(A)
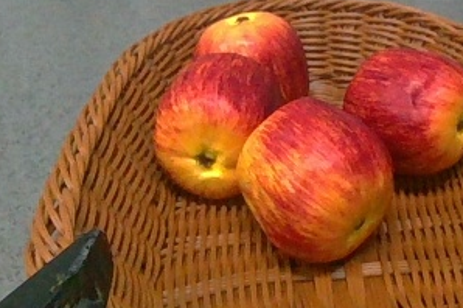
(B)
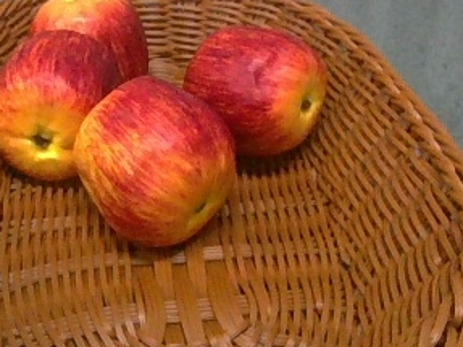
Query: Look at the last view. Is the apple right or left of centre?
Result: left
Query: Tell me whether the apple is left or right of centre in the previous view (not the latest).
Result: right
